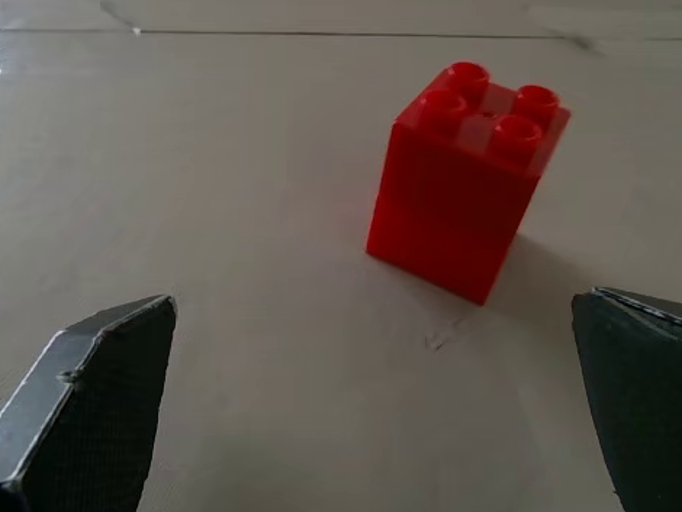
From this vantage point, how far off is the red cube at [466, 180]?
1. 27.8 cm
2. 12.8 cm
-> 2
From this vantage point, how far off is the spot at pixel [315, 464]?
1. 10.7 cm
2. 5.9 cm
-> 1
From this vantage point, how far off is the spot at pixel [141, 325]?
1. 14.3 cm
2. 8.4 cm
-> 2
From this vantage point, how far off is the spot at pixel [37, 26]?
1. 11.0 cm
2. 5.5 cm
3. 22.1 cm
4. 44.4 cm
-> 3
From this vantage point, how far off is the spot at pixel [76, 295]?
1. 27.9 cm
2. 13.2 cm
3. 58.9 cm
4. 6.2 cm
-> 2
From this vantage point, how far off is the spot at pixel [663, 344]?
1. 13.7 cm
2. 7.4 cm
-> 2
